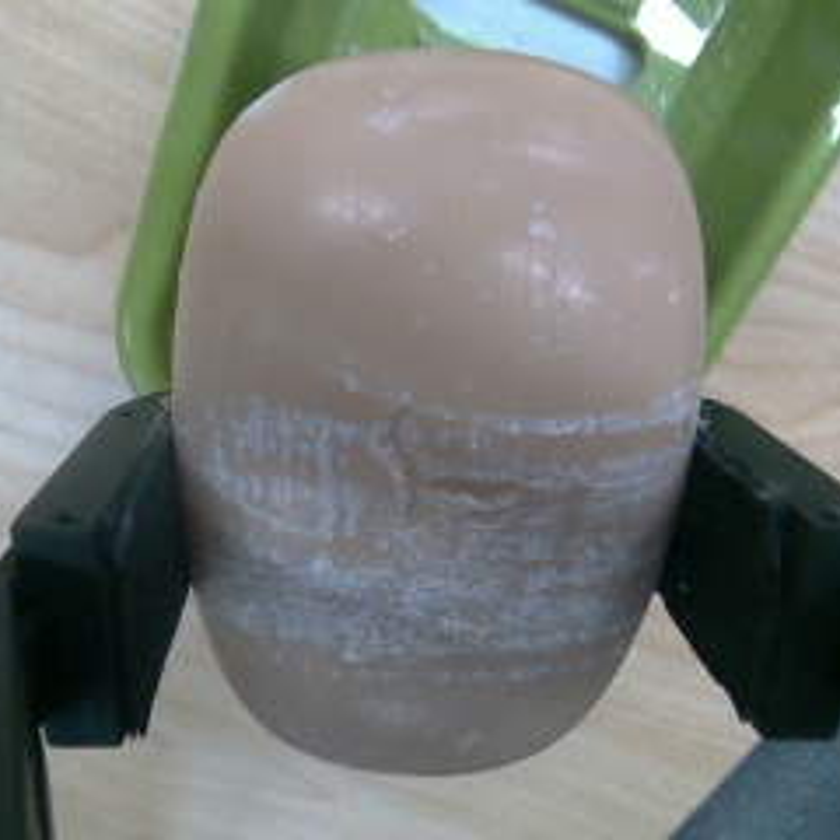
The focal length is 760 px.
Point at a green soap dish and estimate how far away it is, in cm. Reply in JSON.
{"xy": [757, 75], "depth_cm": 12.4}
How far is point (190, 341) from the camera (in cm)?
7.7
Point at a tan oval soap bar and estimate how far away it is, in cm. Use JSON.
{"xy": [439, 341], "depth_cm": 6.7}
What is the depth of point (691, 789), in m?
0.213
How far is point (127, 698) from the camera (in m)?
0.071
